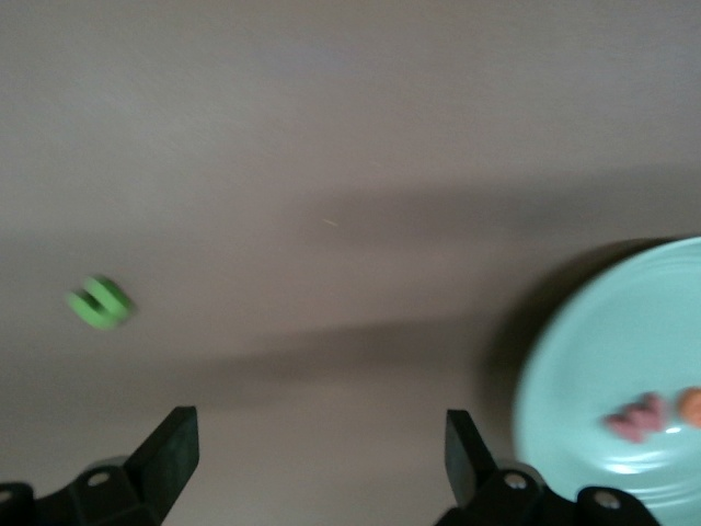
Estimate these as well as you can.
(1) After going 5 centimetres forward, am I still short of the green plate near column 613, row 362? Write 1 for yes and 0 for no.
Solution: 1
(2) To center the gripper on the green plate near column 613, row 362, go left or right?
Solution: Right, no doubt.
